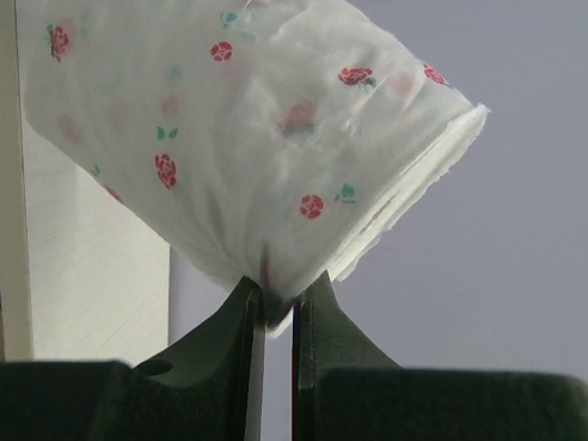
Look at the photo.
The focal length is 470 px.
1. Distance of the point at x=308, y=337 from the lens (mm)? Roughly is fine.
89 mm.
2. How far back from the lens is the point at x=575, y=349 (mm)? Roughly is fine.
419 mm.
3. how far away is the point at x=575, y=80 from the camera in this shot
I need it in mm. Roughly is fine.
371 mm.
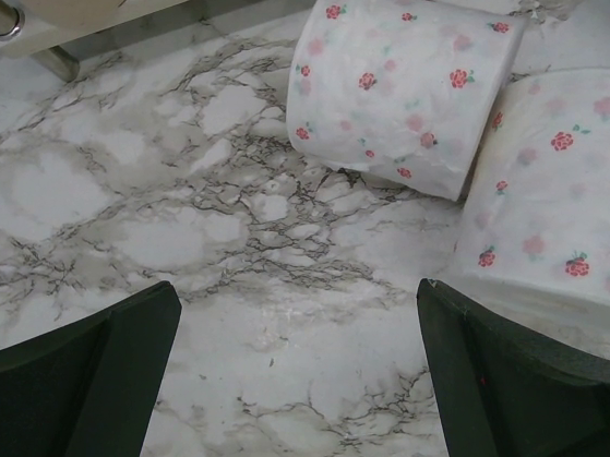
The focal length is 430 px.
4. Distance of the point at x=252, y=5 from the lens (mm)? Roughly is fine.
384 mm.
5. How far back from the lens is the point at x=338, y=178 (mm)? Roughly is fine.
330 mm.
6. how far away is the point at x=12, y=204 from the camera in this shot
I need it in mm. Roughly is fine.
402 mm.
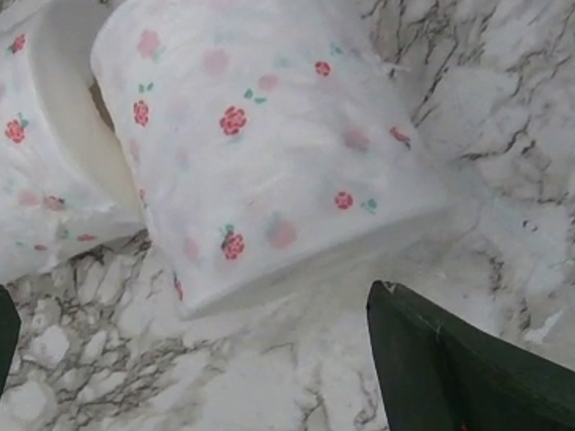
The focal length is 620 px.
7. Distance of the point at x=375, y=235 from the lens (mm)? Roughly is fine.
211 mm.
8. How far back from the lens is the point at x=183, y=293 (mm)? Roughly is fine.
224 mm.
9. how far away is the point at x=522, y=131 from the camera in this shot
I need it in mm. Roughly is fine.
266 mm.
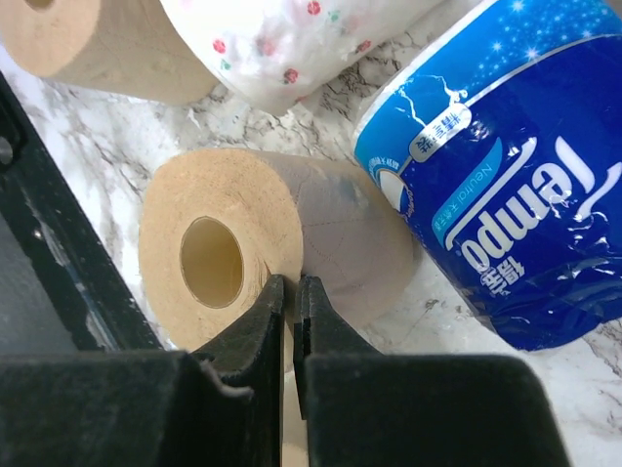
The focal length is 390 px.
10. Distance of the point at x=92, y=379 from the lens (mm)? Roughly is fine.
33 mm.
11. How far back from the lens is the point at x=245, y=297 (mm)? Roughly is fine.
160 mm.
12. how far away is the point at x=223, y=167 from the camera in this shot
I need it in mm. Roughly is fine.
158 mm.
